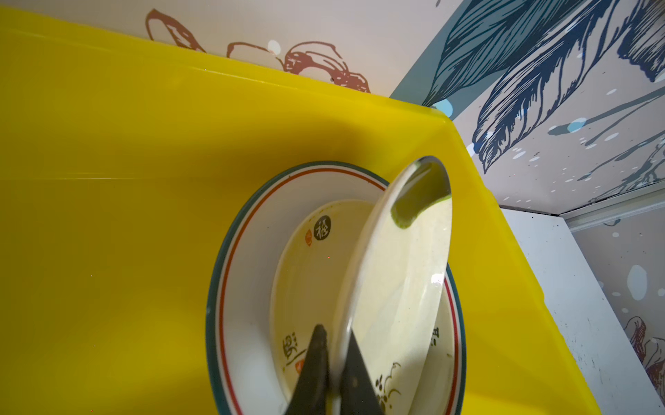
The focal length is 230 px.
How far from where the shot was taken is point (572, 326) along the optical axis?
36.9 cm

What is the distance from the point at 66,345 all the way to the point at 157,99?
0.413 ft

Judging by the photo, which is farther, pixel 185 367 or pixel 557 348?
pixel 557 348

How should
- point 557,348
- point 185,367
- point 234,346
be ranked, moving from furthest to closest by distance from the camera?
point 557,348
point 185,367
point 234,346

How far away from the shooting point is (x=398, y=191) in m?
0.091

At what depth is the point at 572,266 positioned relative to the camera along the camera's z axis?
459mm

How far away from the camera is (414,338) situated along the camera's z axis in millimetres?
164

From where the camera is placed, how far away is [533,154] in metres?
0.324

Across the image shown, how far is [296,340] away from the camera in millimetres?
131

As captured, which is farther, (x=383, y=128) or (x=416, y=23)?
(x=383, y=128)

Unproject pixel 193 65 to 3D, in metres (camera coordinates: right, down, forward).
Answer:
(-0.065, -0.061, 0.111)

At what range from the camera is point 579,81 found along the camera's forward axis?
219 mm

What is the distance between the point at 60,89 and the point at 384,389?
215 millimetres

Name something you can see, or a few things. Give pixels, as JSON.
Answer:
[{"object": "cream plate bearing dark characters", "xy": [309, 280]}]

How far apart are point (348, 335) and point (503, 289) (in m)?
0.177

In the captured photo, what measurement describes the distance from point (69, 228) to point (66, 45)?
3.88 inches

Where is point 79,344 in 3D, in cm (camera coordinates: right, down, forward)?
(-13.0, 6.9, 12.1)

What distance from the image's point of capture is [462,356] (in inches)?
7.00
